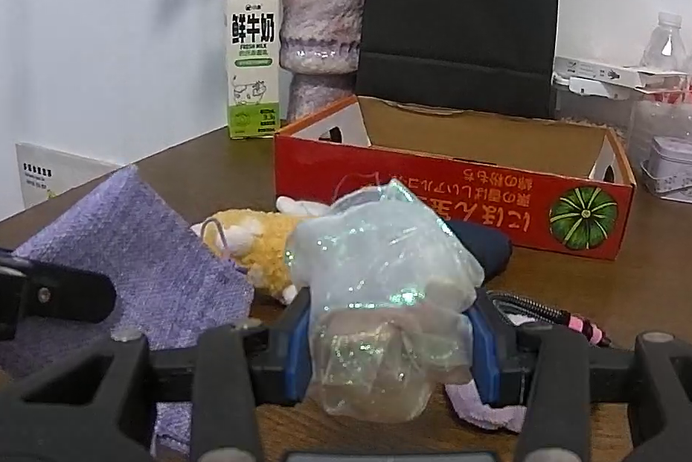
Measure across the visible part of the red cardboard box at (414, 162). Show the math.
Actual size ~ 32.2 cm
Edge pixels: (274, 140), (632, 198)
Apparent size = sqrt((632 - 274)**2 + (198 - 140)**2) = 363 px
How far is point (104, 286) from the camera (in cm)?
18.1
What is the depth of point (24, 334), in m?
0.15
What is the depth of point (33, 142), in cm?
115.9
